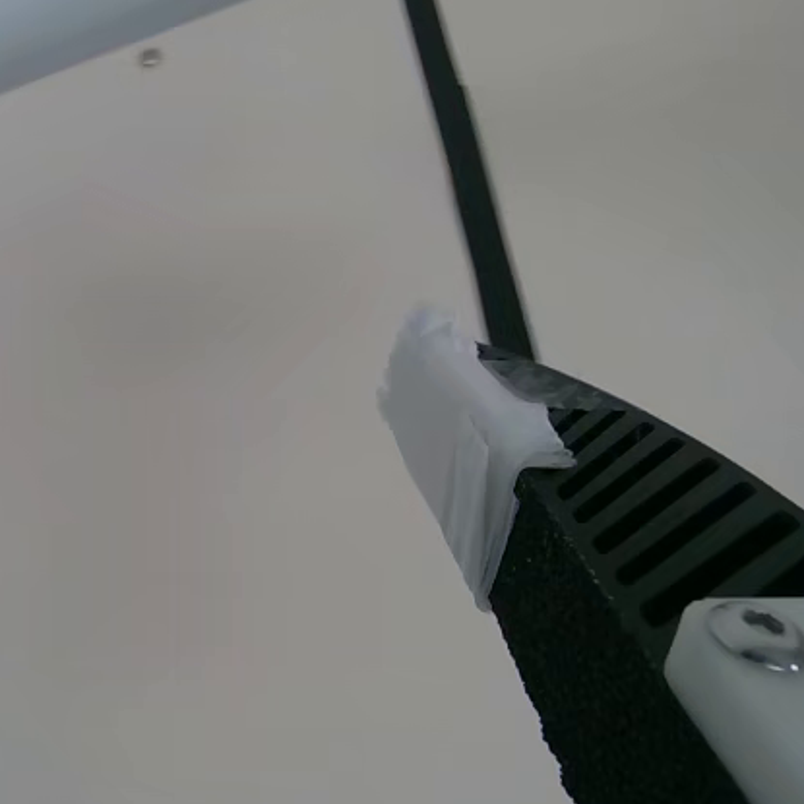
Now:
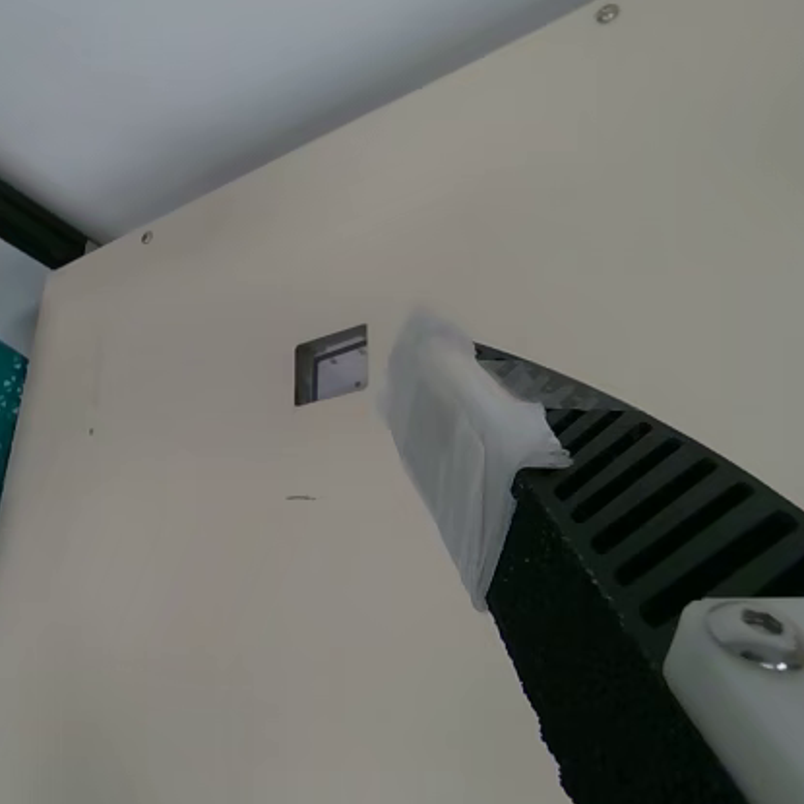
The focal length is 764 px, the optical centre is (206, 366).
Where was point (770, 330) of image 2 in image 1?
[245, 424]
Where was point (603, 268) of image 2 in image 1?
[120, 341]
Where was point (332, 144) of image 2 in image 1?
out of view
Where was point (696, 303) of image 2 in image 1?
[192, 389]
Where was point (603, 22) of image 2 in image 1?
[145, 69]
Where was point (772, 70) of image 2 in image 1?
[270, 156]
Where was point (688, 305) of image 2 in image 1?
[185, 390]
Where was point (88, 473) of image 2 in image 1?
out of view
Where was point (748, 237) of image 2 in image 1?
[238, 326]
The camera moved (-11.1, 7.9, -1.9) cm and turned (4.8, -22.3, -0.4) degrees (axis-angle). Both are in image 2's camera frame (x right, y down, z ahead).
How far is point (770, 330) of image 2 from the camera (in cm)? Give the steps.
Match in image 1: (245, 424)
Lens distortion: too large to triangulate
Depth by eye ≈ 36.9 cm
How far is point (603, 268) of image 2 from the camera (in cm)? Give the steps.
Match in image 1: (120, 341)
Lens distortion: small
With the camera's turn undone = (120, 341) rotated by (-4.8, 22.3, 0.4) degrees = (423, 407)
Shift in x = 423 − 603 = -180 px
Pixels from centre = 423 − 206 = 217 px
Depth = (focal length × move right − pixels from centre × move ahead) / shift = (764 × (-11.1) − 217 × (-1.9)) / (-180) = (-8480.4 − (-412.3)) / (-180) = -8068.1 / (-180) = 44.8 cm
